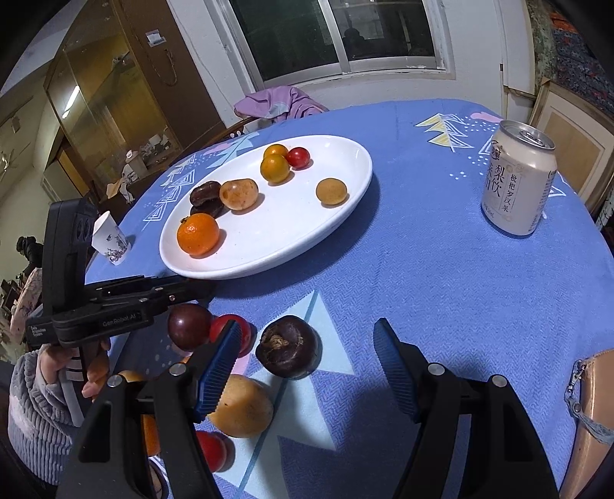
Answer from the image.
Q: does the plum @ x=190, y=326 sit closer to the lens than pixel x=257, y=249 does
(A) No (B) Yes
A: (B) Yes
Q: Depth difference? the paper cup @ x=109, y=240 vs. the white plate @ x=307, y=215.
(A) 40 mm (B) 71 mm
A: (B) 71 mm
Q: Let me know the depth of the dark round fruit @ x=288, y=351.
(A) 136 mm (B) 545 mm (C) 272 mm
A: (A) 136 mm
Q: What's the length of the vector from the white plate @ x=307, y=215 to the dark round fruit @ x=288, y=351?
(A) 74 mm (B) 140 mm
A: (B) 140 mm
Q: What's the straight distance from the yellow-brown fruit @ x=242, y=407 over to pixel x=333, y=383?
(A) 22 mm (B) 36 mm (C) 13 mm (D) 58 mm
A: (D) 58 mm
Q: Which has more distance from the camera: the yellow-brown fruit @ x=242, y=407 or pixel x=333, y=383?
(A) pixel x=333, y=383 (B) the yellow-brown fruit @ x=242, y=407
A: (A) pixel x=333, y=383
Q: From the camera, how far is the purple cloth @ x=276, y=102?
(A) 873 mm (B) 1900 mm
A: (A) 873 mm
